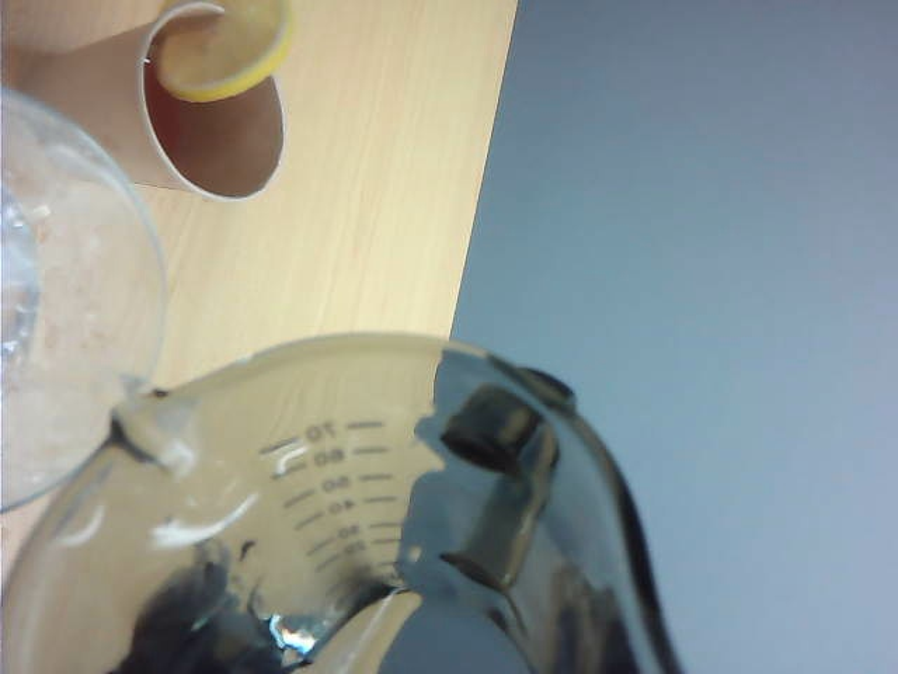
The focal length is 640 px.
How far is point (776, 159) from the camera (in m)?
0.58
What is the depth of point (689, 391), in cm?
57.0
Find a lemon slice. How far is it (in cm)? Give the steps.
Location: (213, 56)
Edge pixels: (156, 51), (286, 51)
Span in pixels = 286 - 156 = 130 px
Actual span ≈ 5.7 cm
Distance from the camera = focal length * actual span / span in pixels = 640 * 5.7 / 130 = 28.1 cm
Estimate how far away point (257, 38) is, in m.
0.26
